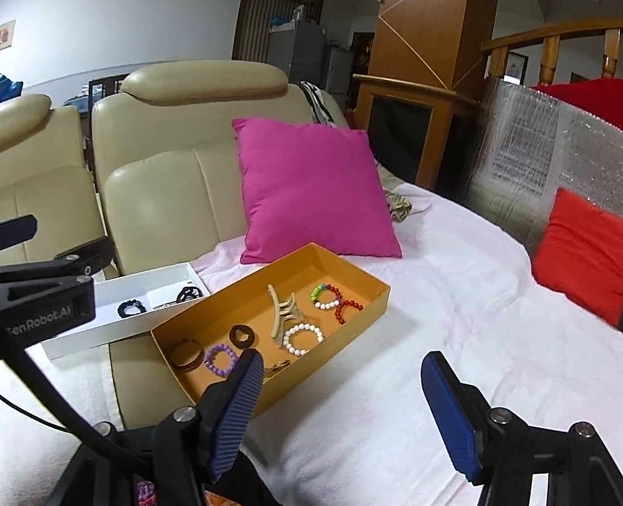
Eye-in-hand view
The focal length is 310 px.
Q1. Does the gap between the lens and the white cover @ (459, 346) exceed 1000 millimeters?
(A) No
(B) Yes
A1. (A)

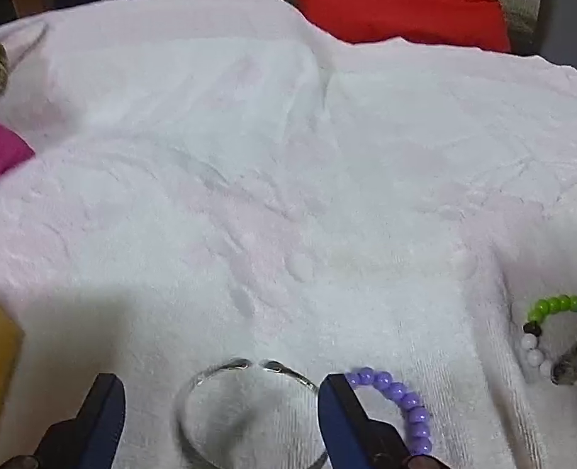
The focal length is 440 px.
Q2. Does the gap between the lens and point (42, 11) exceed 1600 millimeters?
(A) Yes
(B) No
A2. (B)

